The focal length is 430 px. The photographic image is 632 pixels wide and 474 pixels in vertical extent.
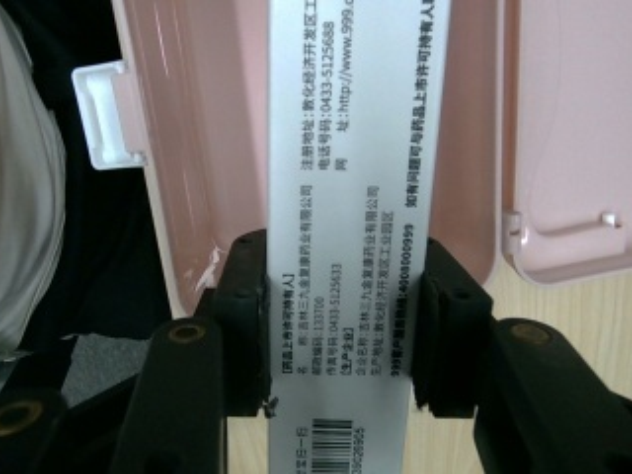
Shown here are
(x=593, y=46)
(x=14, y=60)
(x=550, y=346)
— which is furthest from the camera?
(x=14, y=60)

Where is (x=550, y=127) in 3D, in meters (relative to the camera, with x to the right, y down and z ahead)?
(0.120, -0.057, 0.227)

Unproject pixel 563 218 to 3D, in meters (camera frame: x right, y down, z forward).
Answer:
(0.139, -0.011, 0.248)

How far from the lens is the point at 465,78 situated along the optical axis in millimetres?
218

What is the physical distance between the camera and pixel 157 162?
0.606 feet

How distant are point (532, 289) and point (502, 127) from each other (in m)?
0.204

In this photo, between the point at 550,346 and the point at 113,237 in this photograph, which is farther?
the point at 113,237

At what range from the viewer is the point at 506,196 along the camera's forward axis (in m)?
0.209

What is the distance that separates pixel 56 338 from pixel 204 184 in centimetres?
22.8

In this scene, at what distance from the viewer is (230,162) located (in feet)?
1.009

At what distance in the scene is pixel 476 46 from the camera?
20.3cm

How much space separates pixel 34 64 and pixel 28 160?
0.229ft

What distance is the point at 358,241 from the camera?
8.1 centimetres

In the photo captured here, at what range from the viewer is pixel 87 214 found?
0.345m

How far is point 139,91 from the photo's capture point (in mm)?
173

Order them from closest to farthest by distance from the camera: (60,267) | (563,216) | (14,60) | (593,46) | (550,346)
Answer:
(550,346) → (593,46) → (563,216) → (14,60) → (60,267)

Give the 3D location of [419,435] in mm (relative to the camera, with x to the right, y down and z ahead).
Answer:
(93, 179, 392)

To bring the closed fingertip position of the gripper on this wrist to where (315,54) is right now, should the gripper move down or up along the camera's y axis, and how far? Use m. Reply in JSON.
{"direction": "up", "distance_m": 0.037}

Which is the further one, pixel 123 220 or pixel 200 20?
pixel 123 220

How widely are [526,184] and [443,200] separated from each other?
44mm

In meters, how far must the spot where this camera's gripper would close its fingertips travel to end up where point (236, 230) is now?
0.217

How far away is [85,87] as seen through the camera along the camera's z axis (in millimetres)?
191

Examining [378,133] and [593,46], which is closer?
[378,133]

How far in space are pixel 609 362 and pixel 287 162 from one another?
433mm

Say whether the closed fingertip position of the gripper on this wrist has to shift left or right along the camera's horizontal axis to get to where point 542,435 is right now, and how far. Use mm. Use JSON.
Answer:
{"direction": "right", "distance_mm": 24}

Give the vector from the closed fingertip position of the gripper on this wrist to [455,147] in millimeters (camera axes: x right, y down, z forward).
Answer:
(72, -55, 124)

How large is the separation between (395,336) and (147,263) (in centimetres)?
35.2
